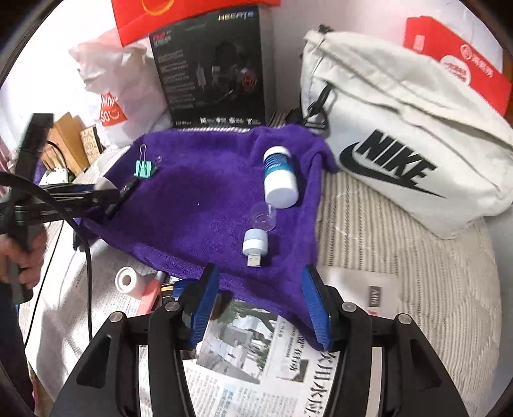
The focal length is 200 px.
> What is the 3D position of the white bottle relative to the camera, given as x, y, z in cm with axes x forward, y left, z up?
(20.2, -2.1, 3.5)
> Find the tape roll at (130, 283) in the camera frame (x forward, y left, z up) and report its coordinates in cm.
(15.6, 12.7, -6.3)
